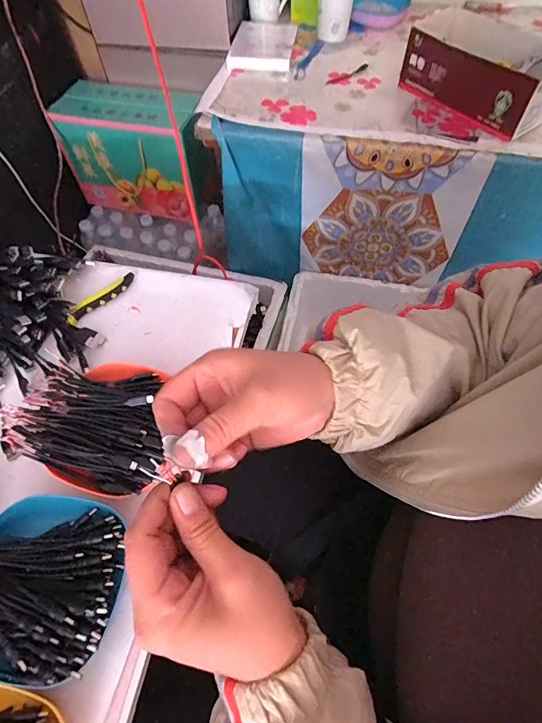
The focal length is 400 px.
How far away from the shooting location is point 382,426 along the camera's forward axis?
0.917 feet

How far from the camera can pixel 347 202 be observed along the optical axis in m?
0.77

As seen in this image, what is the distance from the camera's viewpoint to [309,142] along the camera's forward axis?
0.68 m

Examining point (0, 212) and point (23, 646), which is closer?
point (23, 646)

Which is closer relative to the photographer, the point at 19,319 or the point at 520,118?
the point at 19,319

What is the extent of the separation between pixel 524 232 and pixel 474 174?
0.573ft

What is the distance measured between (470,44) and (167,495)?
0.93m

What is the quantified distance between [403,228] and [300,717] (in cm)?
79.1

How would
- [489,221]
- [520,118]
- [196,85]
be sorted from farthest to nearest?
[196,85]
[489,221]
[520,118]

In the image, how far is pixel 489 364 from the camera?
0.32 metres

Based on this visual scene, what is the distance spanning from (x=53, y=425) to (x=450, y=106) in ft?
2.69

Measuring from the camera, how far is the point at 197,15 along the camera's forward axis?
31.43 inches

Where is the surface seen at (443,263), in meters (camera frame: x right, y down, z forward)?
(0.363, -0.207, 0.842)

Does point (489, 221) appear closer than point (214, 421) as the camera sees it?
No

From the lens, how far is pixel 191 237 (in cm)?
105.0

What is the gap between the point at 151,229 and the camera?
104.5 centimetres

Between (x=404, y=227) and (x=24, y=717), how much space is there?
86.3 cm

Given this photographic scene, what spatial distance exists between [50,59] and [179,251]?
1.527 ft

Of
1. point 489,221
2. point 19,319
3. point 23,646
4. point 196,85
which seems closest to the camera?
point 23,646

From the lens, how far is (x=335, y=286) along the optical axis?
938 millimetres

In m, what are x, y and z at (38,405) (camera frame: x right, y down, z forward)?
(-0.239, 0.045, 0.411)

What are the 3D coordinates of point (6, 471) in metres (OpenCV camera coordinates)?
(-0.279, 0.116, 0.421)

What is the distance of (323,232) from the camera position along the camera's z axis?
845 mm
